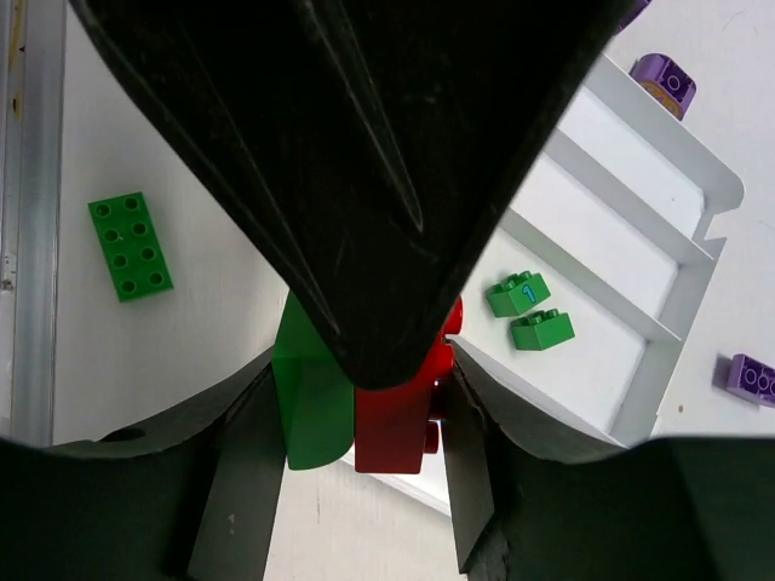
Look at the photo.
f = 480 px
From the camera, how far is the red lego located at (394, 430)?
About 12.1 cm.
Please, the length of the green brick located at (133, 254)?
6.3 cm end to end.
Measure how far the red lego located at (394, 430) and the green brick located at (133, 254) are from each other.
roughly 23.7 cm
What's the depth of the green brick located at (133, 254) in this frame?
28.8 cm or so.
